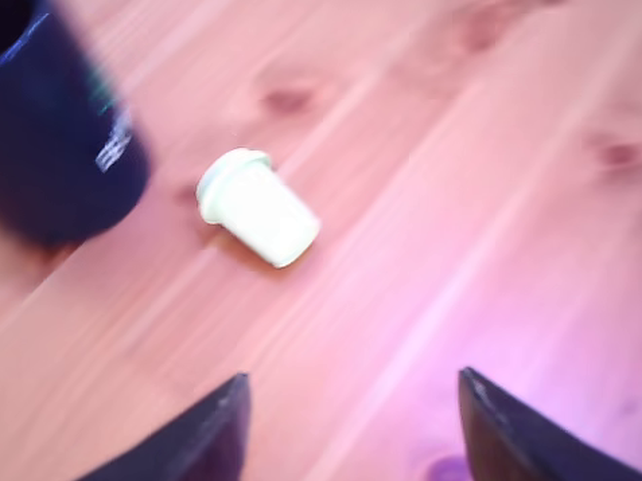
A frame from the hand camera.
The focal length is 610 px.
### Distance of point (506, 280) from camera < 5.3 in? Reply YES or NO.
NO

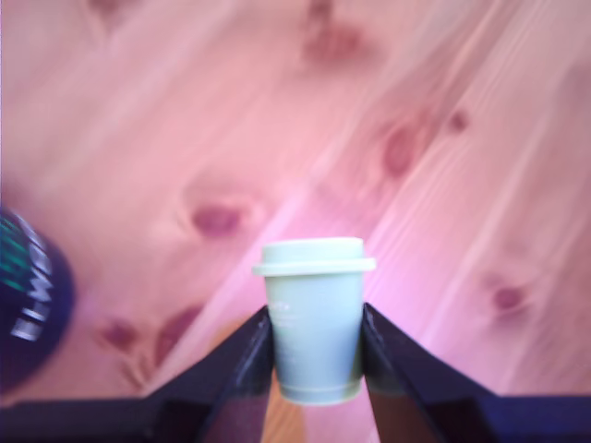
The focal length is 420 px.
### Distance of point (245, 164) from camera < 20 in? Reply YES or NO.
YES

